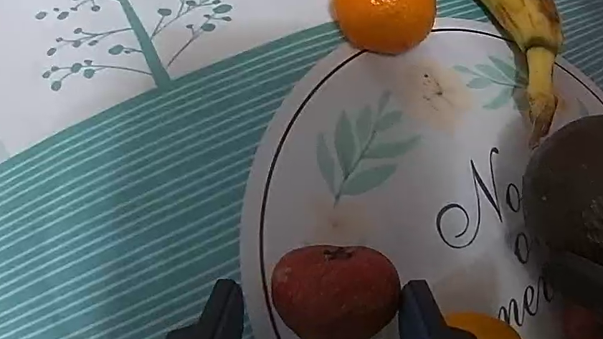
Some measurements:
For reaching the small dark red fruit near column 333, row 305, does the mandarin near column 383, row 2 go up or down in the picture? Down
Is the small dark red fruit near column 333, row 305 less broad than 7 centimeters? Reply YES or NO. YES
